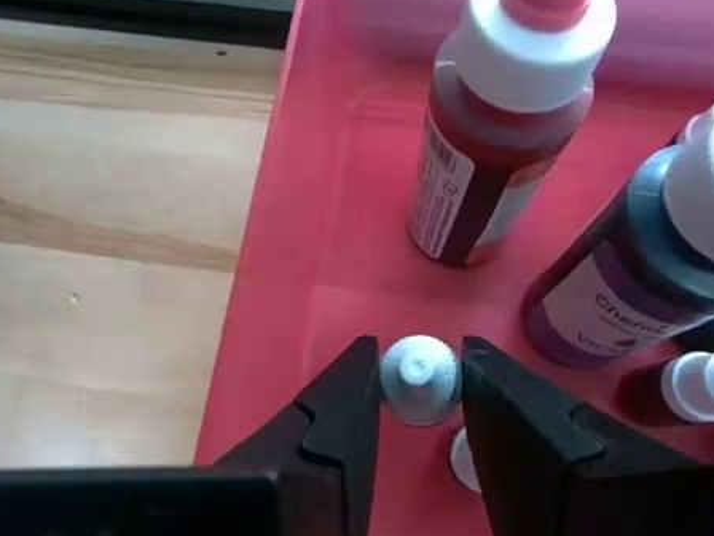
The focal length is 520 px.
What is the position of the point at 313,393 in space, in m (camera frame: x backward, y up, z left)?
(-0.078, -0.019, 0.007)

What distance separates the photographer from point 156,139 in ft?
0.639

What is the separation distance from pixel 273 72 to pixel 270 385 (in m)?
0.126

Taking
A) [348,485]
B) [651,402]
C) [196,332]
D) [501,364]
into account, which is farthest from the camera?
[196,332]

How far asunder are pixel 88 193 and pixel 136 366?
6.6 cm

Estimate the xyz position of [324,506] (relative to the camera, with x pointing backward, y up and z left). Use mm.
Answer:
(-50, -23, 3)

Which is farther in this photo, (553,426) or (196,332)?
(196,332)

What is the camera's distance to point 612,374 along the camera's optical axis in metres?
0.167

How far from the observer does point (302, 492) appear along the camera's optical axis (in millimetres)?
41

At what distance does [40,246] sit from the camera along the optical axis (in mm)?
181

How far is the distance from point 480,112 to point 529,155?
0.050ft

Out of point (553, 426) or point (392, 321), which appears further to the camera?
point (392, 321)

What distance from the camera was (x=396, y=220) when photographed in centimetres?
18.4

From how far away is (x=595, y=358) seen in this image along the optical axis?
0.151 metres

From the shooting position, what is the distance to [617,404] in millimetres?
164

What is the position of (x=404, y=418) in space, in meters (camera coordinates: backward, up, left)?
(-0.103, -0.030, -0.009)

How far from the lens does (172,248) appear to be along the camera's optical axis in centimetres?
18.1

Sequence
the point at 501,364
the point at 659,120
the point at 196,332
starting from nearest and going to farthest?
the point at 501,364, the point at 196,332, the point at 659,120

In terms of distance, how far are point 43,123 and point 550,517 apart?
0.697 feet

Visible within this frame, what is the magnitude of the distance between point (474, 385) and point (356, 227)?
0.332ft

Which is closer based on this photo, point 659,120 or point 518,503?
point 518,503

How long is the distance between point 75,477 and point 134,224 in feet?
0.532

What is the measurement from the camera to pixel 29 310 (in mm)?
174
